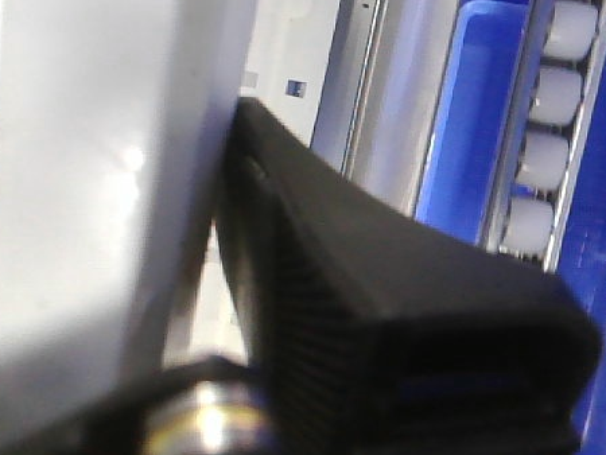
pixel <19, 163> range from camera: 3 inches
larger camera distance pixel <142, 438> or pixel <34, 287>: Pixel <34, 287>
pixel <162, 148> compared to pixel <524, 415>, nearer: Pixel <524, 415>
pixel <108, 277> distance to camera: 3 inches
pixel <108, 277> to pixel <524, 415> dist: 2 inches
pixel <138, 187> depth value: 3 inches
